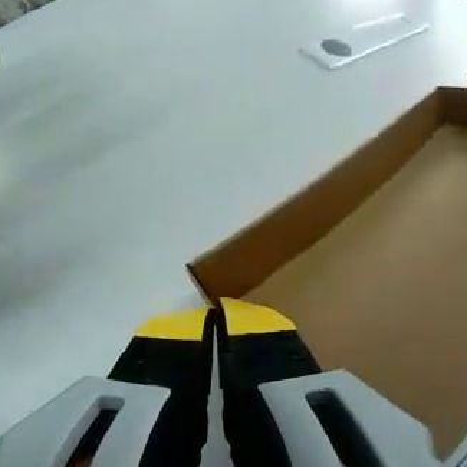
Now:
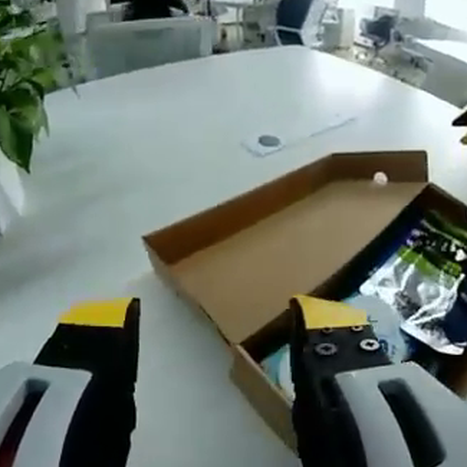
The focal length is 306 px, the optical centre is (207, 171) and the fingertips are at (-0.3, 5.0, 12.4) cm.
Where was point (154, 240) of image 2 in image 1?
[203, 270]
